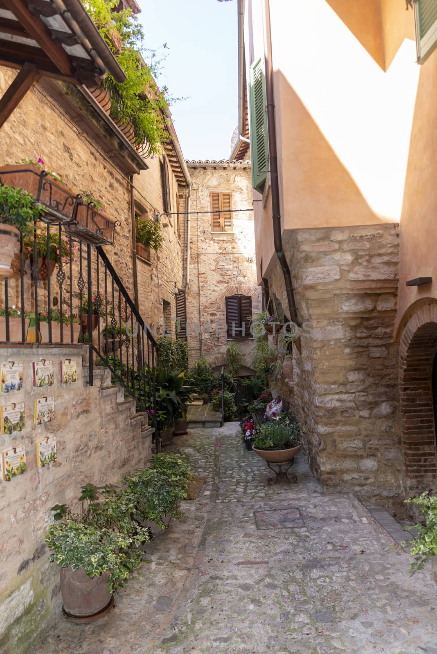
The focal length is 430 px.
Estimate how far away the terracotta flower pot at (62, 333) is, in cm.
328.5
